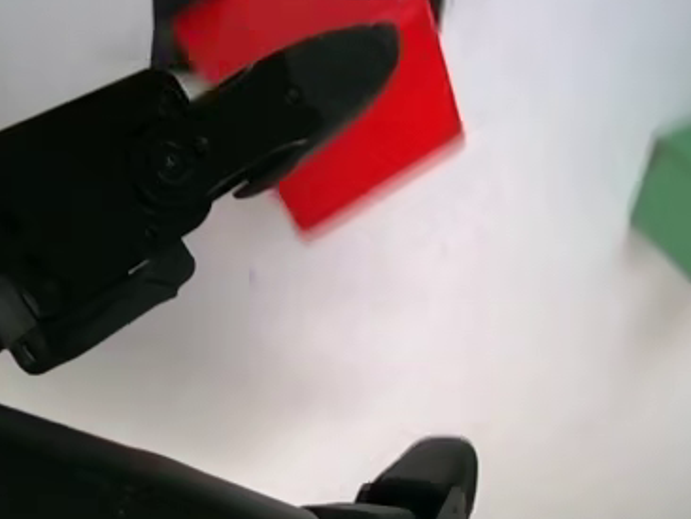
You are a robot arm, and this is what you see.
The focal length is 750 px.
Find a red block and give the pixel.
(401,112)
